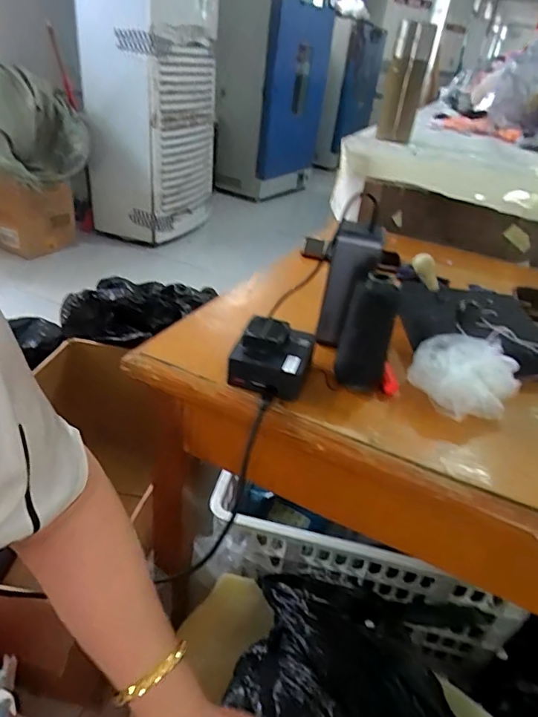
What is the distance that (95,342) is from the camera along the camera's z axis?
1.001m

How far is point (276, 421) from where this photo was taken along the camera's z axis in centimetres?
42.7

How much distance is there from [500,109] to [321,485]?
1.375 metres

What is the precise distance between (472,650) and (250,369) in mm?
659

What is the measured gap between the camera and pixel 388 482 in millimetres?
403

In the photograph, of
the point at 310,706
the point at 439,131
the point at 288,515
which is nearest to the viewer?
the point at 310,706

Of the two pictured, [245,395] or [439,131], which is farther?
[439,131]

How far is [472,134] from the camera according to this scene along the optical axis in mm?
1269

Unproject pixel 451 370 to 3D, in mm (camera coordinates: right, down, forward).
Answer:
(167, 11, 436)

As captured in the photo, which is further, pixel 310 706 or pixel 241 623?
pixel 241 623

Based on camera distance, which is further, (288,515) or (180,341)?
(288,515)

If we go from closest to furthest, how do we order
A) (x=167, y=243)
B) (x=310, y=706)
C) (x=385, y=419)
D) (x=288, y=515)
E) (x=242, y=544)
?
(x=385, y=419) < (x=310, y=706) < (x=242, y=544) < (x=288, y=515) < (x=167, y=243)

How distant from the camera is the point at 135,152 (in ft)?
6.889

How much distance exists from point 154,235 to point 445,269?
165.6 centimetres

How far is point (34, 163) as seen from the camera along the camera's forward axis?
1.803 meters

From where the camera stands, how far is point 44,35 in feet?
6.071

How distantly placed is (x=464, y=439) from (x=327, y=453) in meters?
0.124

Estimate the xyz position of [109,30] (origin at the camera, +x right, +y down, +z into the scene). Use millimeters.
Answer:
(-674, -1388, 2021)

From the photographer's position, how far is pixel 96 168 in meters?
2.211

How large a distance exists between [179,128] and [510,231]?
175.6 centimetres

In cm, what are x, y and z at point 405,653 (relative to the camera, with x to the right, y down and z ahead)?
(16.1, 34.8, 56.3)

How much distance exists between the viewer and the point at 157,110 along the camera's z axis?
200.9cm

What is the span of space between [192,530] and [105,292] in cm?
55.6
